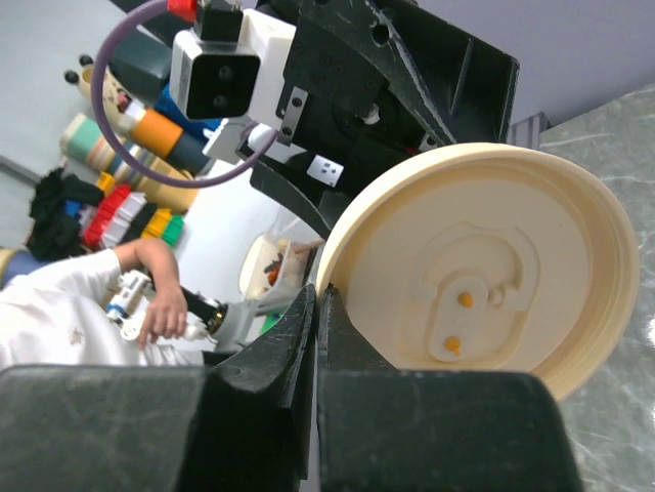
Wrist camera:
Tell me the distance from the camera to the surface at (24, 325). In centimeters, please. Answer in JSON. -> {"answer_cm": 83.6}
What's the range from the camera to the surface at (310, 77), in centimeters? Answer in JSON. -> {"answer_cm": 21.5}
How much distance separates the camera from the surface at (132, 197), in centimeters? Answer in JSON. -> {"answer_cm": 211.9}
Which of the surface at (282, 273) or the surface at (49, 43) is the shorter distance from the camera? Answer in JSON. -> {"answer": "surface at (282, 273)"}
